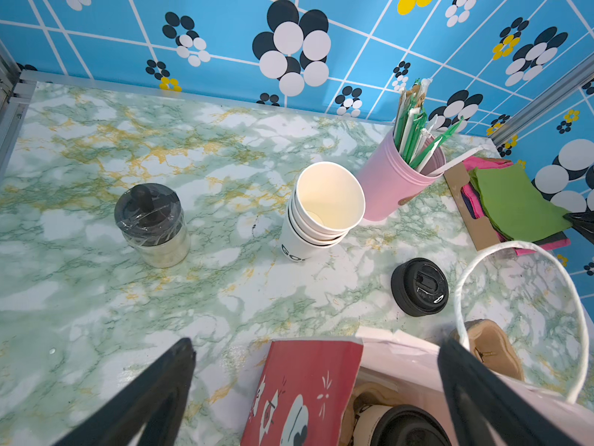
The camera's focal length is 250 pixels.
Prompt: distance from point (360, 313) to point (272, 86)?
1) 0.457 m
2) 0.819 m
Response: 1

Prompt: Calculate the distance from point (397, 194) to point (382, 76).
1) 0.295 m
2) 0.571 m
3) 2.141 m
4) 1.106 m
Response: 1

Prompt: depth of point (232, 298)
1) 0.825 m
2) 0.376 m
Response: 2

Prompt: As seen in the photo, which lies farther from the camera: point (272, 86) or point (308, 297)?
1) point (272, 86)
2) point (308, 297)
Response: 1

